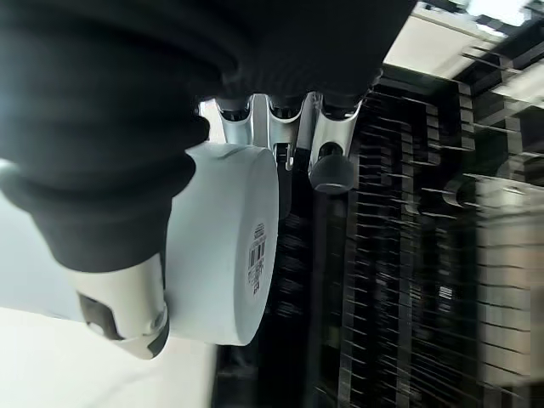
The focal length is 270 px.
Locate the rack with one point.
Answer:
(425,239)

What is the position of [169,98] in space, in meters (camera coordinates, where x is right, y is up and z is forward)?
(-0.016, 0.022, 0.048)

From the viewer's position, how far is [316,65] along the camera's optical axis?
2.58 inches

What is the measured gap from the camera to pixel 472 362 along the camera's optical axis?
354 mm

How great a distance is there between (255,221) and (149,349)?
0.189ft

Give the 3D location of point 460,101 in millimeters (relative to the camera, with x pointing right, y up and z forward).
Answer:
(252, 149, 335)

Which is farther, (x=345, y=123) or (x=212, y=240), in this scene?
(x=345, y=123)

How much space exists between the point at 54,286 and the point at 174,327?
0.049m

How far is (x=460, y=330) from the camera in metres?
0.363

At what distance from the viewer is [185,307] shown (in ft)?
0.310

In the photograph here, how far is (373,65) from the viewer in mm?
71

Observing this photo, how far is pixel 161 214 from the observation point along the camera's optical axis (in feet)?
0.201

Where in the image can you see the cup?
(225, 246)

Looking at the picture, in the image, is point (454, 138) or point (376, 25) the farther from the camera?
point (454, 138)

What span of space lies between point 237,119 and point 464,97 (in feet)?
1.154

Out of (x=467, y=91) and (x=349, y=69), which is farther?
(x=467, y=91)

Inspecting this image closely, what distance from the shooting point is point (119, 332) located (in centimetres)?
7.2

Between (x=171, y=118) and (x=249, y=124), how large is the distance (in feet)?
0.297

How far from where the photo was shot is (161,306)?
81 mm
